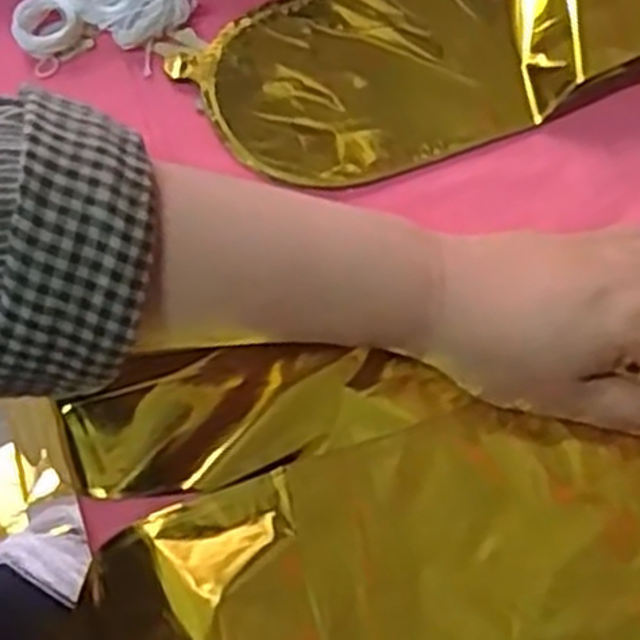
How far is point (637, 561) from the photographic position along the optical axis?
1.208 feet

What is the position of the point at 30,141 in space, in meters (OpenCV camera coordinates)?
(-0.097, -0.060, 0.305)

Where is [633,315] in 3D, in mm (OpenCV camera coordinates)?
(108, -3, 351)

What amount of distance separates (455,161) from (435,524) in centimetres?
15.9

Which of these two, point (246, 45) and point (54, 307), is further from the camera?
point (246, 45)

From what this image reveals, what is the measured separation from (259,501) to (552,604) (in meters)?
0.108

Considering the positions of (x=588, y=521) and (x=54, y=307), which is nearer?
(x=54, y=307)

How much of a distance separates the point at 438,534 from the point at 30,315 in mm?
166

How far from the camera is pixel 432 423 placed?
0.374 m

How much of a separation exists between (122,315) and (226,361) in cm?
6.5

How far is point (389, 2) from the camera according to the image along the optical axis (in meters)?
0.462

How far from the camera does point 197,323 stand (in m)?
0.338

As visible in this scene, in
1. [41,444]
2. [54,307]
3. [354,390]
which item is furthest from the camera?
[41,444]

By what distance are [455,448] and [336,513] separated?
55mm

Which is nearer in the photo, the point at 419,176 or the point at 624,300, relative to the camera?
the point at 624,300

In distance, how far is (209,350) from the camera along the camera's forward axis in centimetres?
36.7

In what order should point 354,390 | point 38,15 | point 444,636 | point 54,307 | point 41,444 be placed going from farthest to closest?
point 41,444, point 38,15, point 354,390, point 444,636, point 54,307

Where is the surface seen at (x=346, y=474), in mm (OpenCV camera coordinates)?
(8, 55, 356)

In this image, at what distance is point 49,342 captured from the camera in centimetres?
31.2

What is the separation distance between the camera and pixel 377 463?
14.25 inches

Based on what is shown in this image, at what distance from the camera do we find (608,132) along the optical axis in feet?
1.457

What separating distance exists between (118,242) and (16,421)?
705 millimetres

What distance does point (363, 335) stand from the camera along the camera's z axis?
1.162 feet
